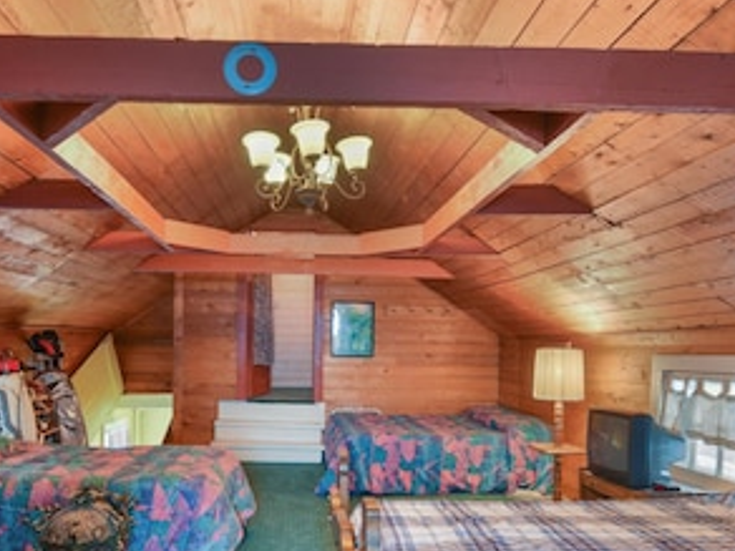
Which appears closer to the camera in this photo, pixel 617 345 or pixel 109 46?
pixel 109 46

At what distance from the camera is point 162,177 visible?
3.89 m

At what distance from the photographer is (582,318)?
4695mm

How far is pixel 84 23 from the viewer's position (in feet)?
7.07

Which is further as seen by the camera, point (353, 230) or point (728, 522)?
point (353, 230)

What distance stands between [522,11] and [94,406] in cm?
571

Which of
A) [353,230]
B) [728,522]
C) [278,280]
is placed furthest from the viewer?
[278,280]

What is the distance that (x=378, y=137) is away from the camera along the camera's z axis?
4069 millimetres

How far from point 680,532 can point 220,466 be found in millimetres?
2483

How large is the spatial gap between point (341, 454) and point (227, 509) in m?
1.46

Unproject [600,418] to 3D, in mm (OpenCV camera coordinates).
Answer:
(1401, 893, 3871)

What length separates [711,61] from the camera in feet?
5.82

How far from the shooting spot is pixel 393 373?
7013 mm

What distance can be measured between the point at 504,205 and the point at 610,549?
5.28 ft

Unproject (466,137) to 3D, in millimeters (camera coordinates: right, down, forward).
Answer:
(473, -652, 3239)

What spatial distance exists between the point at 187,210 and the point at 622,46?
11.6 feet

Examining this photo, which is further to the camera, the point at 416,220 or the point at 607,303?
the point at 416,220

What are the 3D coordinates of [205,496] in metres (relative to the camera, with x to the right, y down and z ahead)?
(-0.88, 1.20, 3.27)

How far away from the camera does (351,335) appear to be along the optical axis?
704cm

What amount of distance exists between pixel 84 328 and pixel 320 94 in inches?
215

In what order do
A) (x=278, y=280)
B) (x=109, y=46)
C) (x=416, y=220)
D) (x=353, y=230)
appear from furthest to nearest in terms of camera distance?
(x=278, y=280)
(x=353, y=230)
(x=416, y=220)
(x=109, y=46)

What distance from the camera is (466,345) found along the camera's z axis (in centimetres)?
710

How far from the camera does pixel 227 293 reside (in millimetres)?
6796
